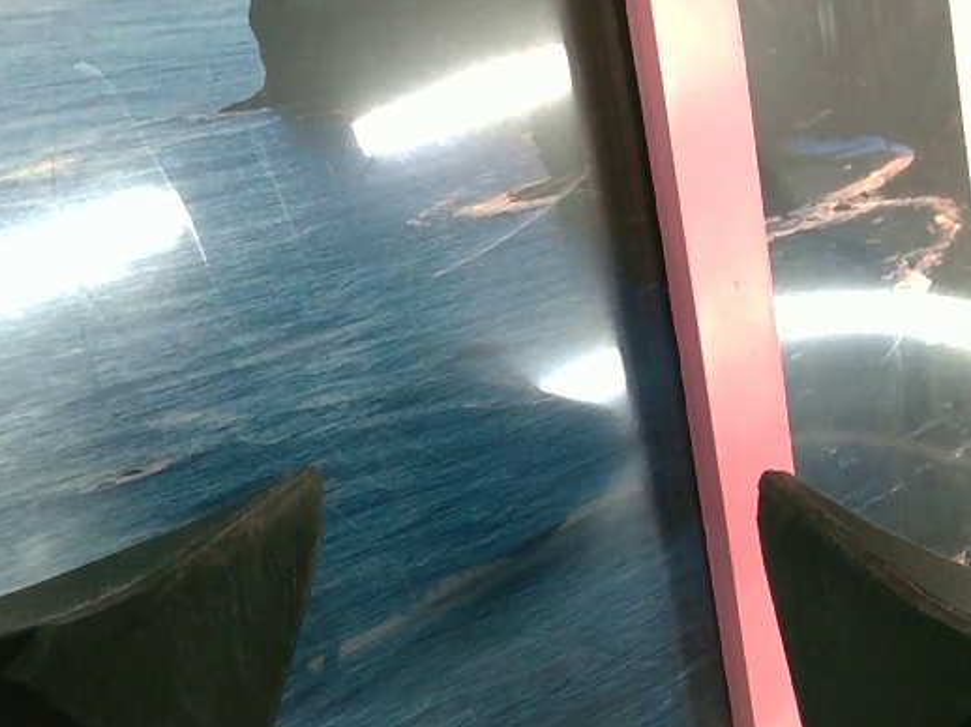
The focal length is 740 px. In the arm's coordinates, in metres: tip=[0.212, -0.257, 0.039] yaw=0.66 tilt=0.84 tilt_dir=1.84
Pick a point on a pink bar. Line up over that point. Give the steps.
Pink bar: at (707, 405)
Spot straight below the gripper: (505, 466)
Error right in the image ≈ 0.049 m
Error up in the image ≈ 0.013 m
Image right, in the arm's axes = (cos(yaw), sin(yaw)) = (cos(0.66), sin(0.66)) = (0.790, 0.613)
Image up, in the arm's axes = (-sin(yaw), cos(yaw)) = (-0.613, 0.790)
Move = error right × image right + error up × image up = 0.049 × (0.790, 0.613) + 0.013 × (-0.613, 0.790) = (0.031, 0.040) m
New position = tip + move = (0.212, -0.257) + (0.031, 0.040) = (0.243, -0.217) m
Length of the move = √(0.031² + 0.040²) = 0.051 m
Lined up already (within 0.02 m)? 0.051 ≥ 0.02, so no
